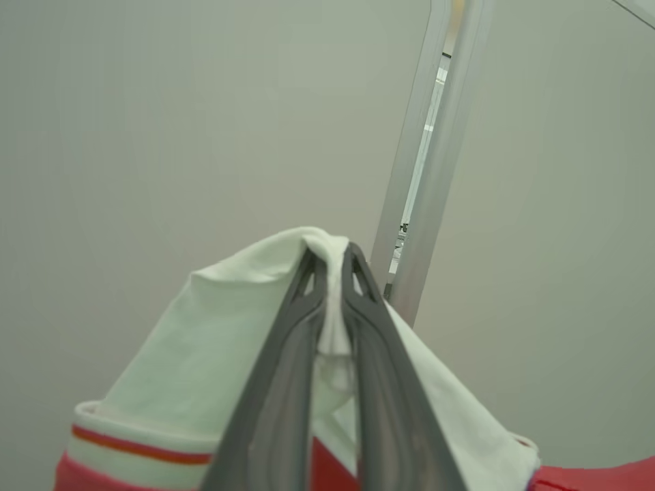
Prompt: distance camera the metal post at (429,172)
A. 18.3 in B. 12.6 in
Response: A

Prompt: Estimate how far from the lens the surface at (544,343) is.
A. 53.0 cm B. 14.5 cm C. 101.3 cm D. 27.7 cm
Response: A

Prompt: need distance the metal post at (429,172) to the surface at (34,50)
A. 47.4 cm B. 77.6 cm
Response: A

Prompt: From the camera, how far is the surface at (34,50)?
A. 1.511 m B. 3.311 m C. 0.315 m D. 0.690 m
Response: C

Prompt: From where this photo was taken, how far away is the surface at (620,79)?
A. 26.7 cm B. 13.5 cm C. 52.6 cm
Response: C

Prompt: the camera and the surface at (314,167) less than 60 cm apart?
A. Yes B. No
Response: A

